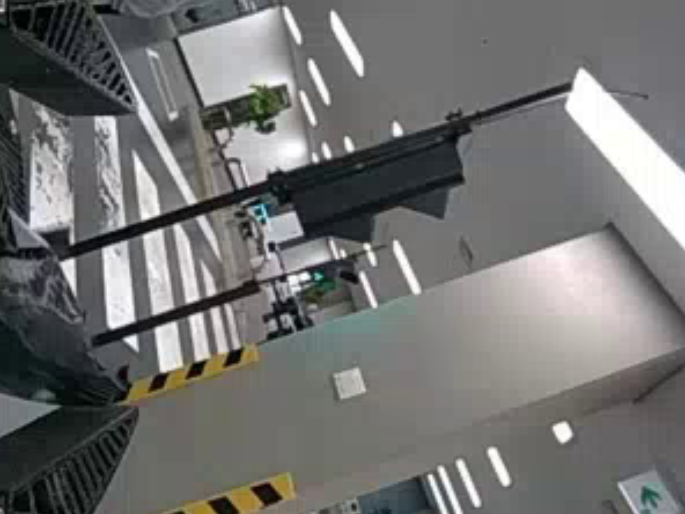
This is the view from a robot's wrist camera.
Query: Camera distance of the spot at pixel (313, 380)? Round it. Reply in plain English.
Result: In this image, the depth of the spot at pixel (313, 380) is roughly 2.3 m.
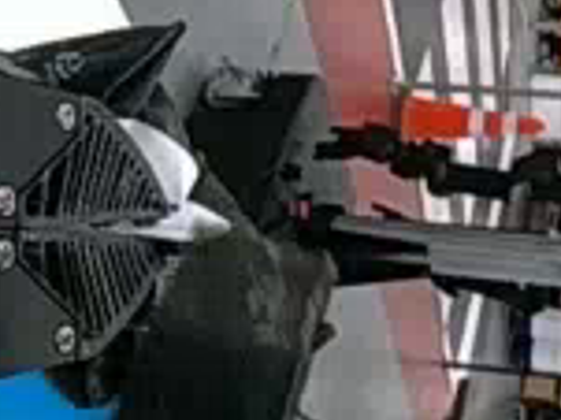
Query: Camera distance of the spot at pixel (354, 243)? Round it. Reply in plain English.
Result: In this image, the depth of the spot at pixel (354, 243) is roughly 2.1 m.
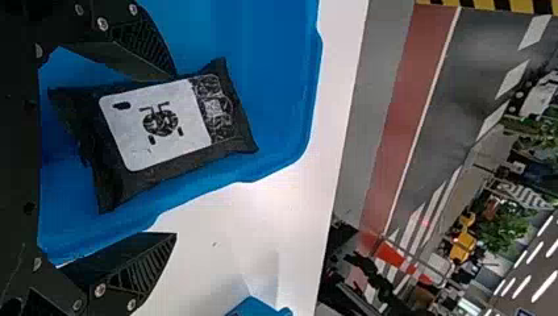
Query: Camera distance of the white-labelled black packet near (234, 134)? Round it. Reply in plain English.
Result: In this image, the depth of the white-labelled black packet near (234, 134) is roughly 0.3 m.
